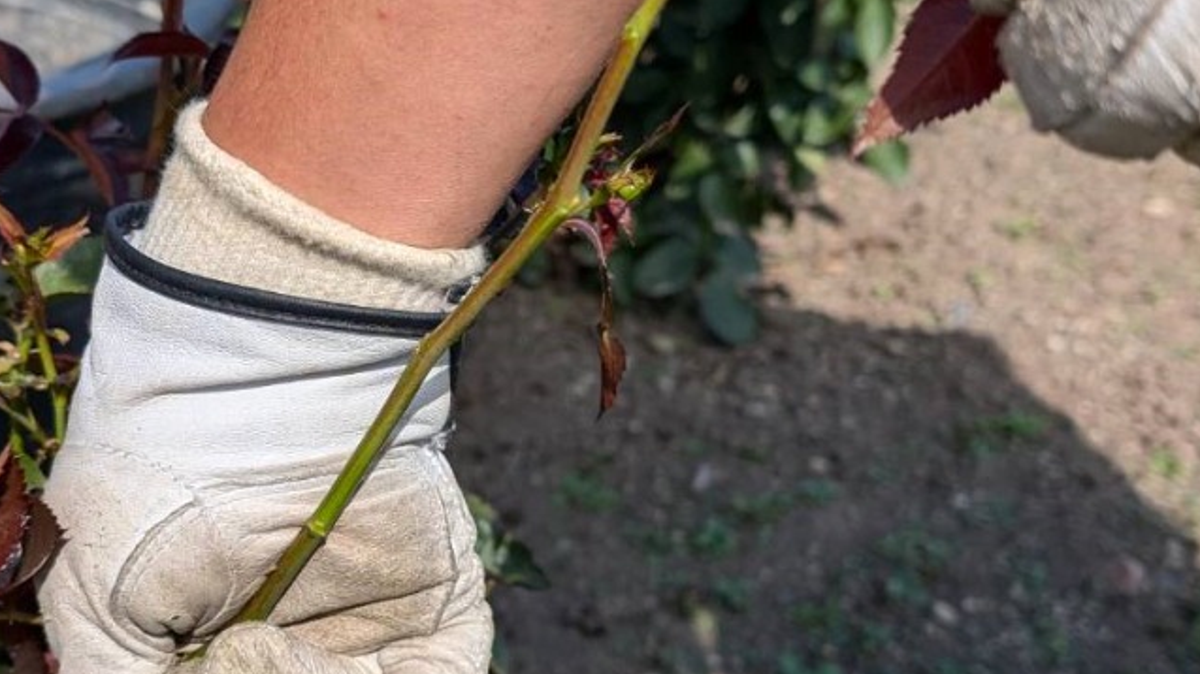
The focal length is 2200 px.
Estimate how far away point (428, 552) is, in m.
0.58
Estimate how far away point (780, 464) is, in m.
1.31
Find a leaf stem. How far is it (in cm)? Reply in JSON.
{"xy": [505, 262], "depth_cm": 48.6}
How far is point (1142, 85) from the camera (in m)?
0.49
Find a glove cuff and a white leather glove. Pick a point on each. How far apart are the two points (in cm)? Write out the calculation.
Glove cuff: at (285, 240), depth ≈ 52.9 cm
White leather glove: at (223, 499), depth ≈ 55.9 cm
Gap across the image ≈ 6.5 cm
Depth gap = 55.9 - 52.9 = 3.0 cm
Straight-line distance = √(gap across the image² + depth gap²) = √(6.5² + 3.0²) = 7.2 cm
